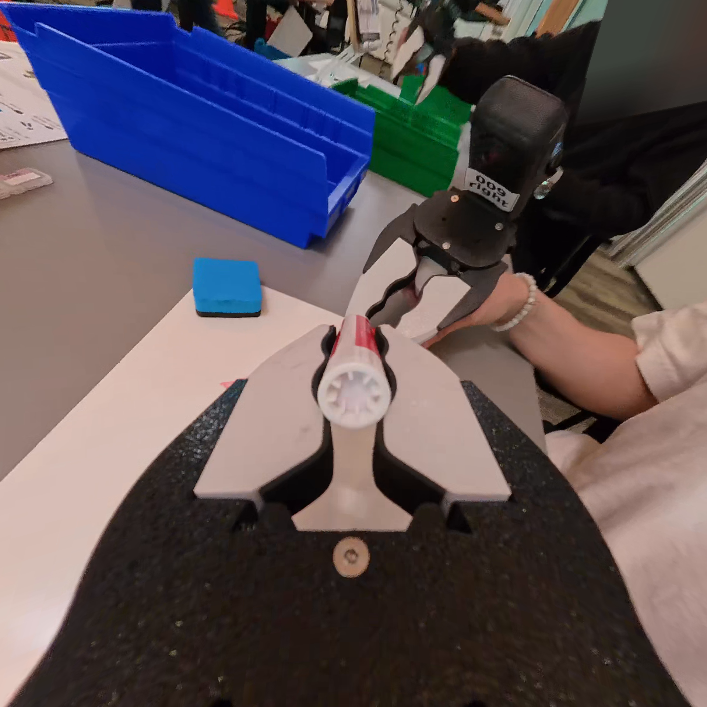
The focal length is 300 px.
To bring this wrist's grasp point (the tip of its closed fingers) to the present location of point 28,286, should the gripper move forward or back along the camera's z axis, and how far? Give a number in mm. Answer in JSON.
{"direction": "forward", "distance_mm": 67}

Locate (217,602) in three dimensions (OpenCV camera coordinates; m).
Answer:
(-0.020, 0.037, 0.044)

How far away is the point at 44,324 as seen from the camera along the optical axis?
0.197m

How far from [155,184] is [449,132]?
0.689 metres

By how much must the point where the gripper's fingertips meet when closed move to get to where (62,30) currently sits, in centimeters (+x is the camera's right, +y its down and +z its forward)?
(-26.9, -28.9, 13.2)

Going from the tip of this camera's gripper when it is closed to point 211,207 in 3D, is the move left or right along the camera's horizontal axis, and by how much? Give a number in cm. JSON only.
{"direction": "left", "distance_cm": 15.4}

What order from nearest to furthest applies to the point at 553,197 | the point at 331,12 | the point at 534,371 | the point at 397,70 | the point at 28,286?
the point at 28,286
the point at 534,371
the point at 397,70
the point at 553,197
the point at 331,12

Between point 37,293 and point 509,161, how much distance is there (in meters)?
0.318

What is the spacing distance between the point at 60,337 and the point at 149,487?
20.3cm

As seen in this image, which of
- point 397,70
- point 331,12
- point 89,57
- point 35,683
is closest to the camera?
point 35,683

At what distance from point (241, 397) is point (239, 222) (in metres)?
0.303

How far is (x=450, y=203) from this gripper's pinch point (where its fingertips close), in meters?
0.154

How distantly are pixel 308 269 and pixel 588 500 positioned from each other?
0.342 metres

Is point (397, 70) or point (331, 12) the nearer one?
point (397, 70)

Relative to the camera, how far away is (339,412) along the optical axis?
0.243 ft

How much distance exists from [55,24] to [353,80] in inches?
22.84

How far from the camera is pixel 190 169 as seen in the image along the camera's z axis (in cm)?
29.5

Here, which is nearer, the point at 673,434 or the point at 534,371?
the point at 673,434

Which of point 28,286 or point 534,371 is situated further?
point 534,371

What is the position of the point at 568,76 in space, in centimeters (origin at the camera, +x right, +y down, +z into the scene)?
(47.4, -61.0, 65.4)

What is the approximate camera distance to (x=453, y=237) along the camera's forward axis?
0.221 meters

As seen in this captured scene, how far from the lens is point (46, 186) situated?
0.273m

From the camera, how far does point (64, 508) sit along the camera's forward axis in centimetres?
14.6

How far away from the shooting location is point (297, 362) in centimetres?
10.1

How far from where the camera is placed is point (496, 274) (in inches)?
8.52

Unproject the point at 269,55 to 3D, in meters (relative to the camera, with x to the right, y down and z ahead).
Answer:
(-0.804, -2.863, 2.849)

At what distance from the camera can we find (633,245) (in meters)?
3.076
